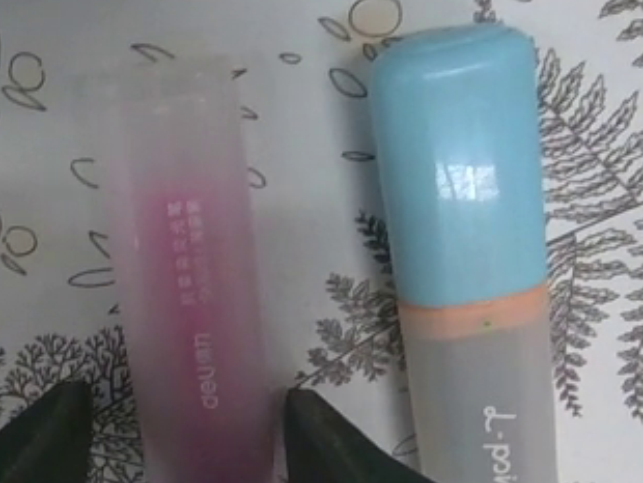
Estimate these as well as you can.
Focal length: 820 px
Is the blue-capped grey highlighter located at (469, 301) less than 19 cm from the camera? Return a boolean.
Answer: true
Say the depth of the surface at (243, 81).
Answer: 13.3 cm, roughly.
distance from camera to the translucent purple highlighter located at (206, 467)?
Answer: It's about 13.7 cm away.
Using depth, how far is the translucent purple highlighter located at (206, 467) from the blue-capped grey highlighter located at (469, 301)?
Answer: It comes to 5.2 cm.
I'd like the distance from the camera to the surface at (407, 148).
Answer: Approximately 12.3 cm.
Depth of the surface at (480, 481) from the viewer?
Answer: 14.3 cm, roughly.
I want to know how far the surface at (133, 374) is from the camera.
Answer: About 13.8 cm from the camera.
